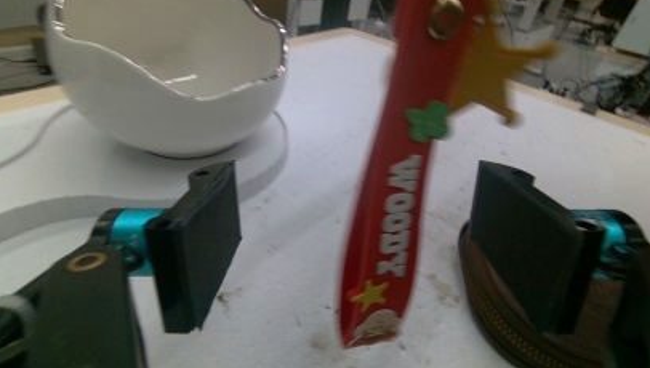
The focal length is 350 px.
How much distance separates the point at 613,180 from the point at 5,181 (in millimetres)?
471

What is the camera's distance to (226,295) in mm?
171

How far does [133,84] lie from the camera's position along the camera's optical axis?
0.563 ft

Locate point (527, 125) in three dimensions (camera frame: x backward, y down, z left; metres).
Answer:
(-0.398, -0.068, -0.234)

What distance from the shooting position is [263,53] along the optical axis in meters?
0.251

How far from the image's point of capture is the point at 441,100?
0.094 meters

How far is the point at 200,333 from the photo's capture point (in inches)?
6.08

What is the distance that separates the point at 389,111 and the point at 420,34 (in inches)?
0.80

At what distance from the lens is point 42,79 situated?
5.315 feet

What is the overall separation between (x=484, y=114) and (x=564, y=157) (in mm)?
96

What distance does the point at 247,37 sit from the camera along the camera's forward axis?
0.259 metres

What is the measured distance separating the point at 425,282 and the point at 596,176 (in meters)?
0.248

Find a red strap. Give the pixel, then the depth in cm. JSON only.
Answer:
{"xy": [394, 197], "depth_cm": 10.2}

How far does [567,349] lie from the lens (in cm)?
15.2

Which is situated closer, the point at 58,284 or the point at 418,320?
the point at 58,284

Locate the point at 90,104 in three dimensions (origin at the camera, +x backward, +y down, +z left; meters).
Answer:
(-0.188, -0.043, 0.128)

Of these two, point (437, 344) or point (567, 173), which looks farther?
point (567, 173)

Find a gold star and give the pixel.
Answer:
(490,68)

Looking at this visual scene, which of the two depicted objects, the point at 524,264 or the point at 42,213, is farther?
the point at 42,213
